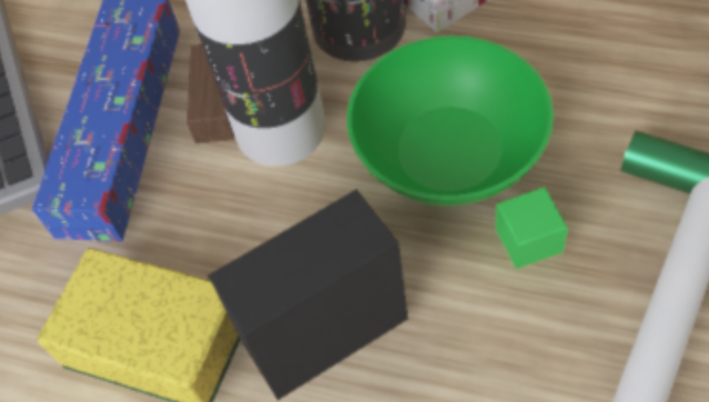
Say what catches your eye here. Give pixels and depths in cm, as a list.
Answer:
- cube [530, 227]: 50.4 cm
- bowl [450, 119]: 58.3 cm

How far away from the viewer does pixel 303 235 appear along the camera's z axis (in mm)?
447

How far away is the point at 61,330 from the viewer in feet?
1.603

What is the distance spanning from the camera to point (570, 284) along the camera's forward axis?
0.516 m

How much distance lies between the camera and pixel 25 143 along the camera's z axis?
59.6 cm

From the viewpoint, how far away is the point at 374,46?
613 millimetres
